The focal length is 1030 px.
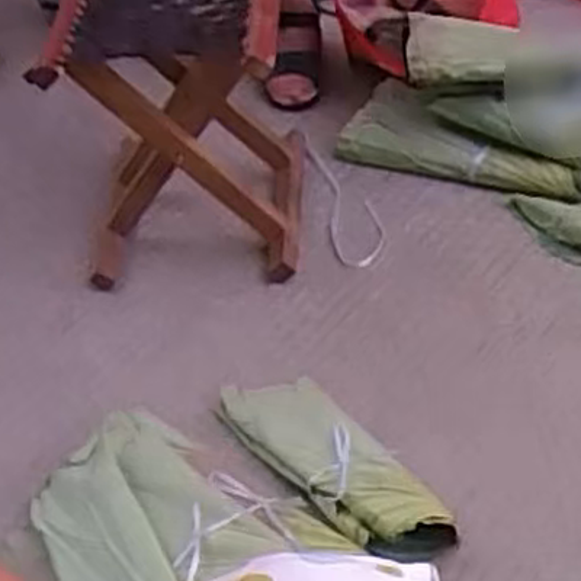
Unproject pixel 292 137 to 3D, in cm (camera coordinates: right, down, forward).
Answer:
(0.4, -23.1, 159.4)

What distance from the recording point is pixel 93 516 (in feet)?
3.309

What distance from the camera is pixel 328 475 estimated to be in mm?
1049

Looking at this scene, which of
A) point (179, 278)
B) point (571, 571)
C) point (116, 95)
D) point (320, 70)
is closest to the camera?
point (571, 571)

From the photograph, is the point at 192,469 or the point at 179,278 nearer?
the point at 192,469

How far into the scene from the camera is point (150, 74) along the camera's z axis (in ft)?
4.728

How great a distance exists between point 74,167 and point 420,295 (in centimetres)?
59.3

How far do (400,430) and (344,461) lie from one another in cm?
10.4

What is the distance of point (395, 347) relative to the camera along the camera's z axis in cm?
124.5

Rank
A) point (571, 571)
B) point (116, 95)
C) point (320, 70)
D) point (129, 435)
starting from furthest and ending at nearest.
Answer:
point (320, 70), point (116, 95), point (129, 435), point (571, 571)

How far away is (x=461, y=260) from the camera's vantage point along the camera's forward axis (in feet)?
4.463

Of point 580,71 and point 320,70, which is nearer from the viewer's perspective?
point 580,71

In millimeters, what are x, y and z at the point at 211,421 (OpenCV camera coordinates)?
(-92, 153, 1190)

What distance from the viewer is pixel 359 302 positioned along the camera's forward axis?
52.18 inches

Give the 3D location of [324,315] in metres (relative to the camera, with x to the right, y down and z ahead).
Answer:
(0.044, 0.033, 1.317)

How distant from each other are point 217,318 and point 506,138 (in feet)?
1.581

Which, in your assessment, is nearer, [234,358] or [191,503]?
[191,503]

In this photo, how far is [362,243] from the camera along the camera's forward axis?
1.421 metres

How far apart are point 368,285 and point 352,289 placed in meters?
0.022

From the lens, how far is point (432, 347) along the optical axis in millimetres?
1241

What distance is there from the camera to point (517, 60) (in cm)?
141.9

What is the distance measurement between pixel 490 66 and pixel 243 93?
0.448 meters

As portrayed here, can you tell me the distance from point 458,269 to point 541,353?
188 millimetres
